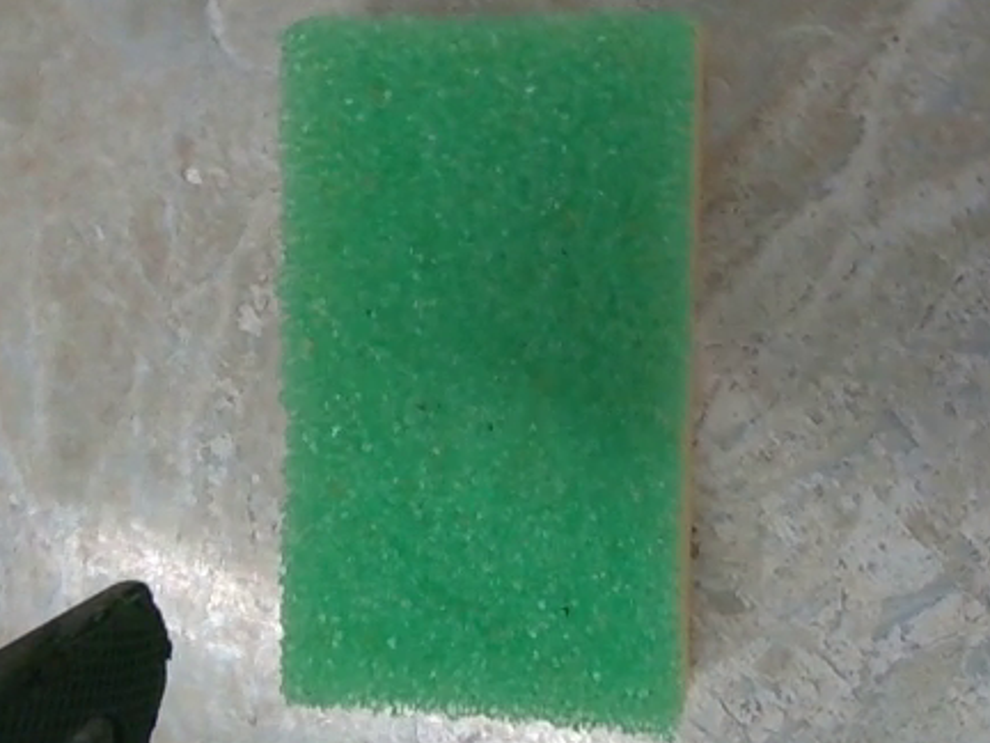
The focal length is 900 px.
end effector to the green sponge @ (x=486, y=372) axial (centimeters)	6
